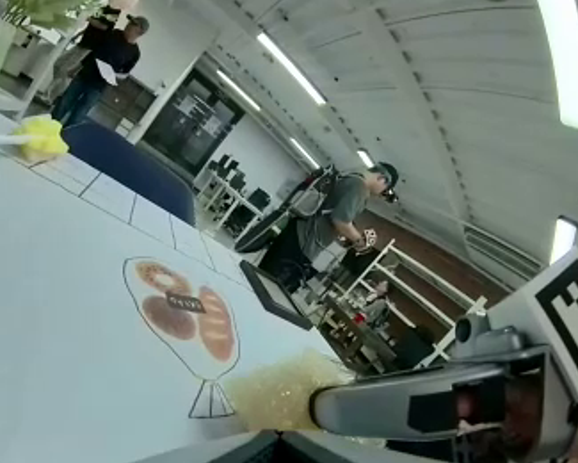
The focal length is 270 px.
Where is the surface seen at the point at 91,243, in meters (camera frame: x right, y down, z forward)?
(-0.179, 0.003, 0.213)

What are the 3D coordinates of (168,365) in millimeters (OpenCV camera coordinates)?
(-81, 86, 152)

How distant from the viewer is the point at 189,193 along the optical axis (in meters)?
0.564

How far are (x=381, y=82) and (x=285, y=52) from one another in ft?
3.873

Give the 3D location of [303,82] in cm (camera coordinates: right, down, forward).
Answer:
(18.9, -193.2, 343.0)

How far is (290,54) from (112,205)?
13.868 feet

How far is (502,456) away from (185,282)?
316 mm

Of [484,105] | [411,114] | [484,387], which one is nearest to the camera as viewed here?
[484,387]

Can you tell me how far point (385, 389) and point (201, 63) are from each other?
5828mm

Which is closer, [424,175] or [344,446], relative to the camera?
[344,446]

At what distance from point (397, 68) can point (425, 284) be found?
9.921 ft

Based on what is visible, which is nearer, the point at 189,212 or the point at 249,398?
the point at 249,398

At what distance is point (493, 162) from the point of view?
2.588m

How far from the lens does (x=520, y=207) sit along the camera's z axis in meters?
2.664

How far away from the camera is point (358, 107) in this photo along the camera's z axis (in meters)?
3.802

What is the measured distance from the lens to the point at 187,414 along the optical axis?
0.126 m

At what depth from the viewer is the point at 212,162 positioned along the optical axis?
16.016 ft

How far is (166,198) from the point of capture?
50.4 cm

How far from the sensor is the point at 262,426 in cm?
12.9

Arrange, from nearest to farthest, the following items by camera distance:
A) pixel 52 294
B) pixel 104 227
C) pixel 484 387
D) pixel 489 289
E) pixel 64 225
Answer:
pixel 484 387 → pixel 52 294 → pixel 64 225 → pixel 104 227 → pixel 489 289

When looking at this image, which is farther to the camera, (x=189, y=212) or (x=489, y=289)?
(x=489, y=289)

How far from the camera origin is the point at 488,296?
342.0cm

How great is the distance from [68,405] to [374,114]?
4.154 meters
